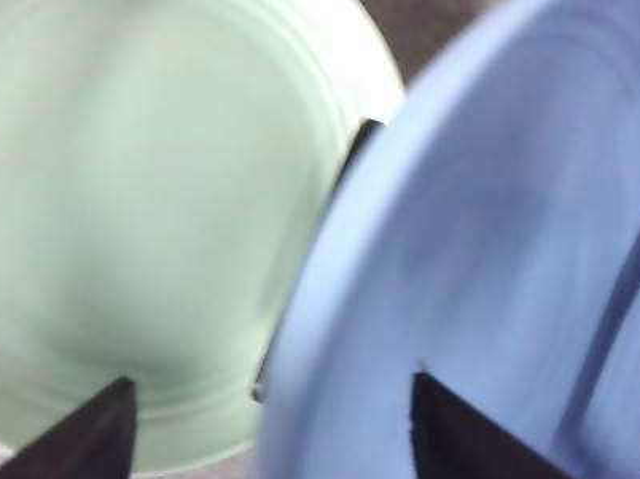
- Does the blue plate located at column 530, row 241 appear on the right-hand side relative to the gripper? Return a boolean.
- True
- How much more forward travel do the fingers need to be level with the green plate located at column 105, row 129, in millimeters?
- 159 millimeters.
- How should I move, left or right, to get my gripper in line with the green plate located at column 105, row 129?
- Left.
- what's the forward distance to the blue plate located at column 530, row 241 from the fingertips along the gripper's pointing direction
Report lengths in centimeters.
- 6.2 centimeters.
